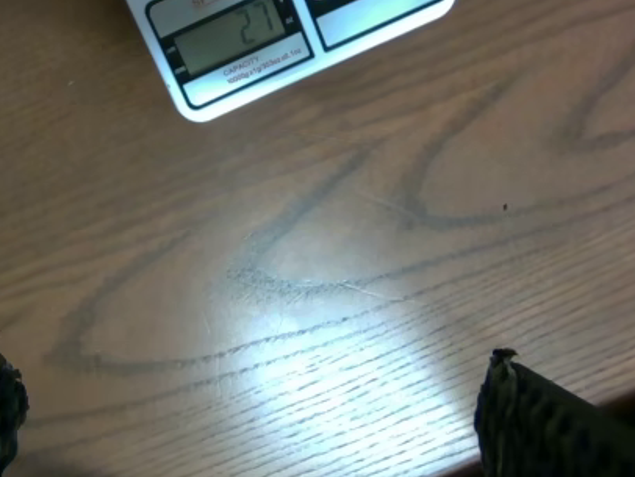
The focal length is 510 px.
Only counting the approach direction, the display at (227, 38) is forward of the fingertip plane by 19.1 cm.
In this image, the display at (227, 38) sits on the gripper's left.
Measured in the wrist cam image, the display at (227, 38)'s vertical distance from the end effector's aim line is 3.9 cm up.
